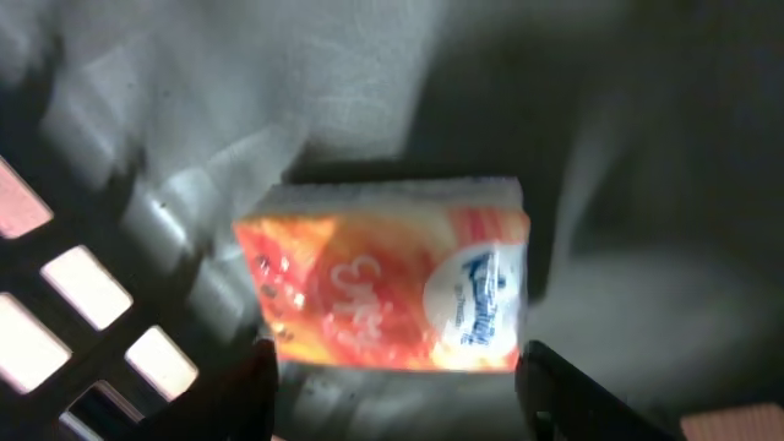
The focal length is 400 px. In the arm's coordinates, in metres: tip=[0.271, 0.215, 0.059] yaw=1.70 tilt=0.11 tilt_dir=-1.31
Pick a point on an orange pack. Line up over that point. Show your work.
Orange pack: pixel (385, 261)
Going straight down, the gripper lands at: (392, 355)
Gap right in the image ≈ -0.003 m
Gap up in the image ≈ 0.026 m
Image right, in the arm's axes = (cos(yaw), sin(yaw)) = (cos(1.70), sin(1.70)) = (-0.129, 0.992)
Image up, in the arm's axes = (-sin(yaw), cos(yaw)) = (-0.992, -0.129)
Move = gap right * image right + gap up * image up = -0.003 * (-0.129, 0.992) + 0.026 * (-0.992, -0.129) = (-0.025, -0.006) m
Goal = tip + move = (0.271, 0.215) + (-0.025, -0.006) = (0.246, 0.209) m
Distance to move = sqrt((-0.025)^2 + (-0.006)^2) = 0.026 m
Lined up before moving (within 0.02 m)? 0.026 >= 0.02, so no
